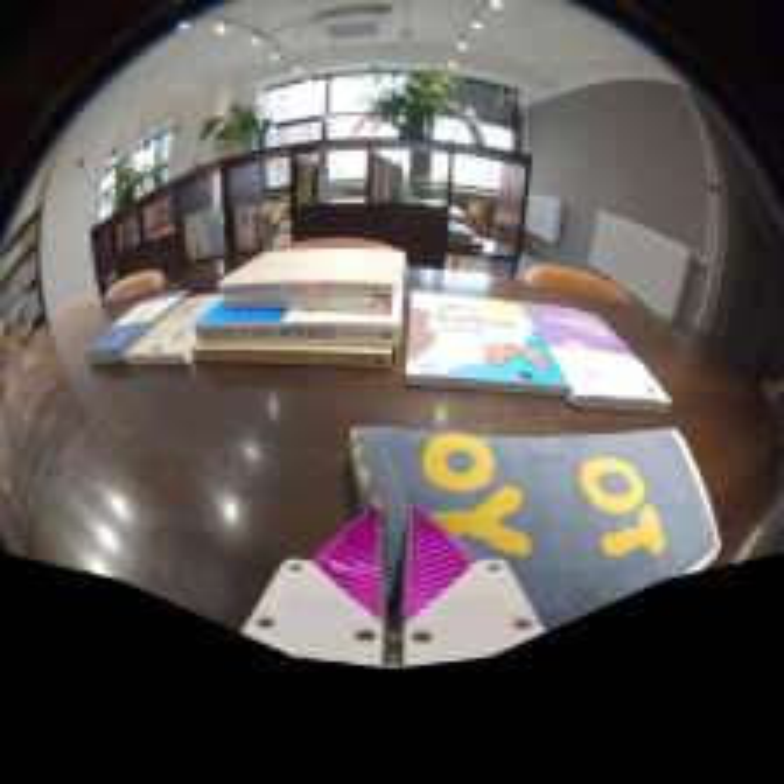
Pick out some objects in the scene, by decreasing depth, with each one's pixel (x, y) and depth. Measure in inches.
1. dark wooden bookshelf: [267, 180]; 168.7 in
2. white radiator: [544, 215]; 139.3 in
3. orange chair: [568, 278]; 26.7 in
4. book: [453, 341]; 14.4 in
5. book: [173, 341]; 14.1 in
6. book: [341, 271]; 13.5 in
7. book: [306, 302]; 13.2 in
8. book: [600, 369]; 13.1 in
9. book: [337, 355]; 13.0 in
10. book: [225, 323]; 12.6 in

